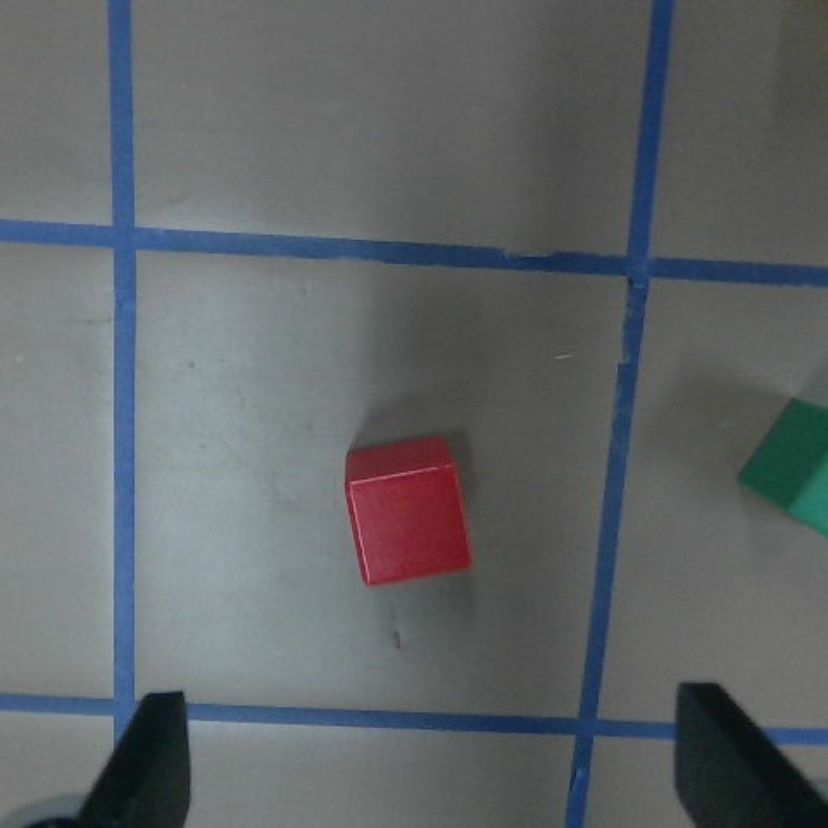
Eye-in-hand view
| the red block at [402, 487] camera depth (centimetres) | 34.5 |
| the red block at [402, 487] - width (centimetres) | 4.8 |
